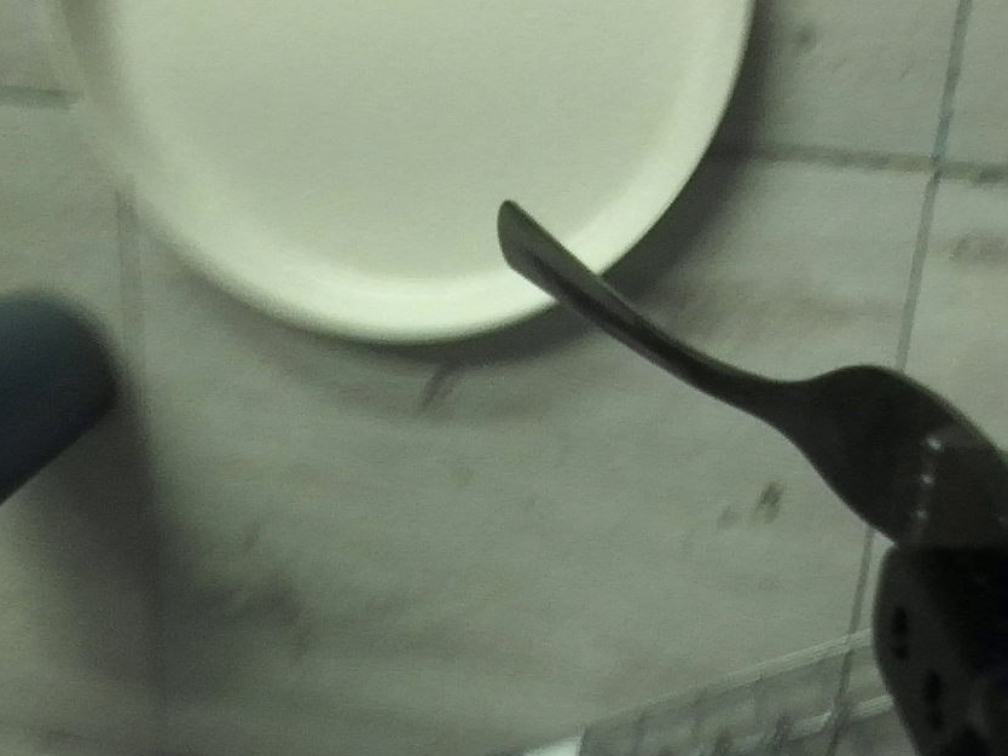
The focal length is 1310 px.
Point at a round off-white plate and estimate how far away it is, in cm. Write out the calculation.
Location: (371, 63)
Edge pixels: (88, 117), (719, 117)
Size in pixels = 719 − 88 = 631 px
Actual size ≈ 23.4 cm
Distance from the camera = focal length × actual size / size in pixels = 1310 × 23.4 / 631 = 48.6 cm
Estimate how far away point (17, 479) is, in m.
0.49
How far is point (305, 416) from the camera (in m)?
0.54
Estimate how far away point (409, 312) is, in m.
0.50
